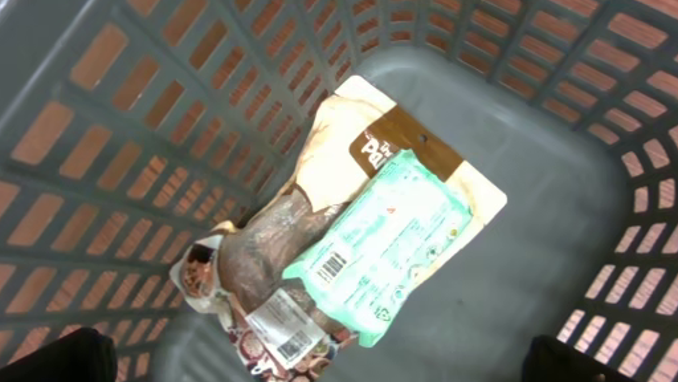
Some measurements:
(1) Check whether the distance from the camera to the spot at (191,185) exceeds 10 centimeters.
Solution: yes
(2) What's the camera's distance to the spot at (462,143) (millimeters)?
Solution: 343 millimeters
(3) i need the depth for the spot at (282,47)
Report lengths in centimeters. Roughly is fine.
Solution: 26 centimeters
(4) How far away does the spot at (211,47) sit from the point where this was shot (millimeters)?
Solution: 207 millimeters
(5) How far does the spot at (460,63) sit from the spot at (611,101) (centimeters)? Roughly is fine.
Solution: 11 centimeters
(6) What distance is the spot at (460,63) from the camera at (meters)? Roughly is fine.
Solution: 0.34 meters
